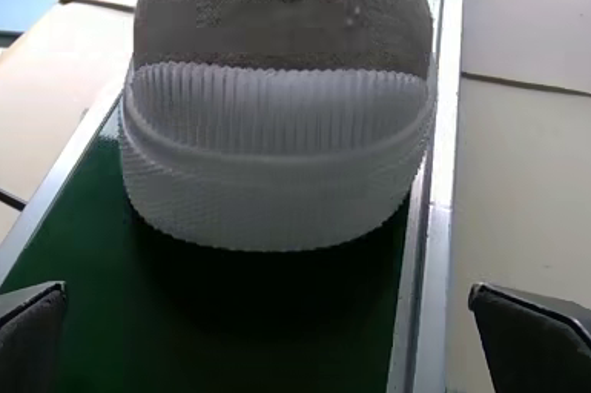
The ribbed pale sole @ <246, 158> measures four centimetres across.
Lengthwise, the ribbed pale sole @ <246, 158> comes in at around six centimetres.
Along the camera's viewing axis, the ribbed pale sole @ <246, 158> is eleven centimetres out.
